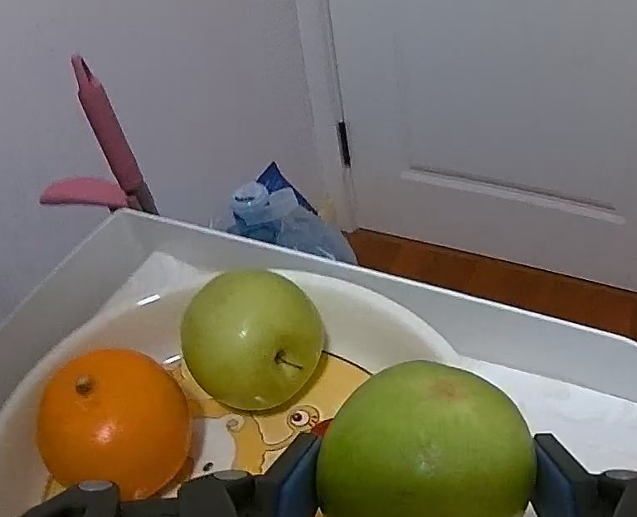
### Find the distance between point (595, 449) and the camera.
0.21 m

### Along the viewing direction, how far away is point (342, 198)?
1.50 m

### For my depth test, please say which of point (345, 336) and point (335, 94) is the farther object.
point (335, 94)

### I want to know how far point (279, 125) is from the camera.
1.28 m

